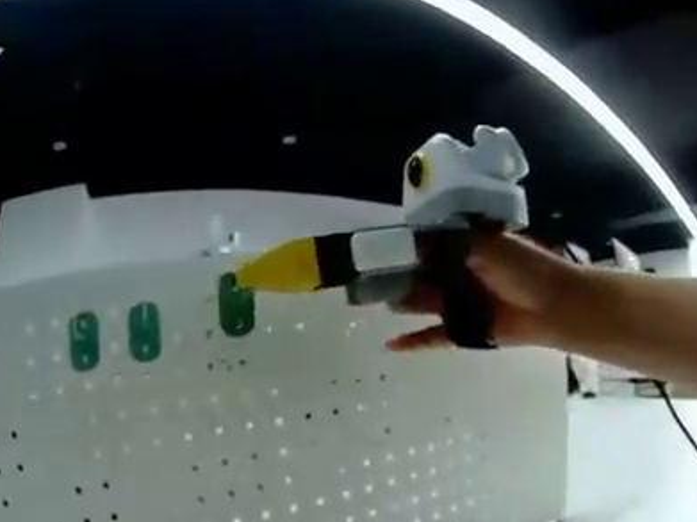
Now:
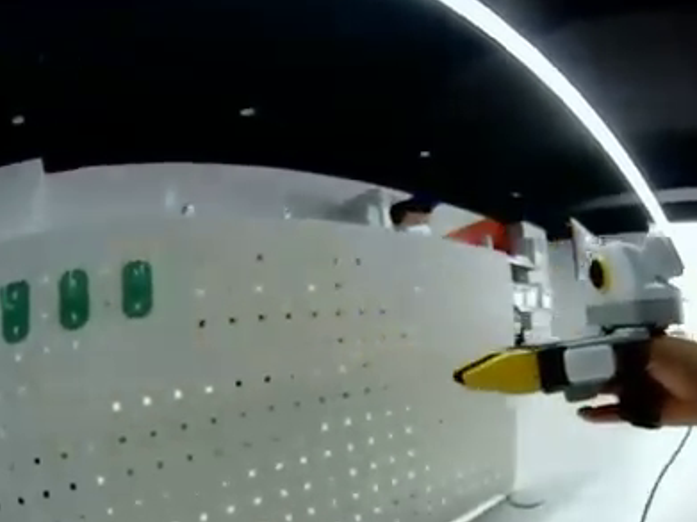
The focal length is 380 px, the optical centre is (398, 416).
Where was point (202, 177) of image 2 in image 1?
[246, 204]
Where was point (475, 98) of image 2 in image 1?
[510, 120]
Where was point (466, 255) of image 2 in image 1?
hidden
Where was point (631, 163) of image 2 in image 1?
[665, 175]
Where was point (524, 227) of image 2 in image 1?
[568, 248]
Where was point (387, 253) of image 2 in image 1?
hidden
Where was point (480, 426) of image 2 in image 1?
[533, 453]
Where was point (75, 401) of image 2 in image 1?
[142, 428]
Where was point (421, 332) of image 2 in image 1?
[476, 363]
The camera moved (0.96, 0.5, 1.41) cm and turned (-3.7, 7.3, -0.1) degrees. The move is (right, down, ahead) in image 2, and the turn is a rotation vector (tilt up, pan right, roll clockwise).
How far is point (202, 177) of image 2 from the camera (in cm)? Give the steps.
Same point in image 1: (246, 204)
Lens distortion: too large to triangulate
Depth by eye ≈ 212.5 cm
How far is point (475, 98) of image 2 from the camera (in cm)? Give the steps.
Same point in image 1: (510, 120)
Lens distortion: too large to triangulate
Depth by eye ≈ 198.3 cm
